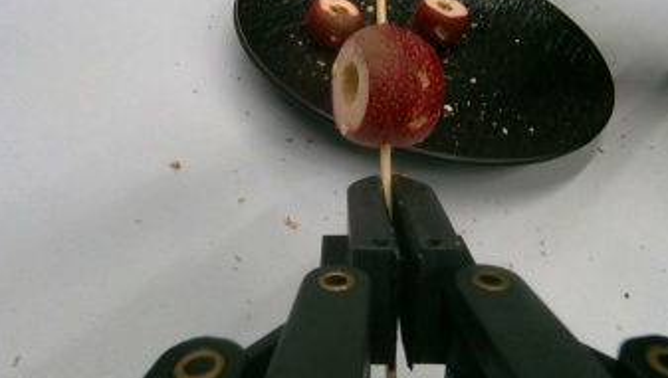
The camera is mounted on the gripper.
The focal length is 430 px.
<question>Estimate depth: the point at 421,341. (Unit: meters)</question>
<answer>0.075</answer>
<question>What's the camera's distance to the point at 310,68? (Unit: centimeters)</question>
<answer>20.7</answer>
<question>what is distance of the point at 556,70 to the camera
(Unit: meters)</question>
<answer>0.242</answer>
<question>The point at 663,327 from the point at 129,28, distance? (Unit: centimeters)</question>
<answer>28.3</answer>
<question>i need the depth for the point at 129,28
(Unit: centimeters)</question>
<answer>23.1</answer>
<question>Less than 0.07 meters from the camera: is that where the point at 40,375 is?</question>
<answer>No</answer>
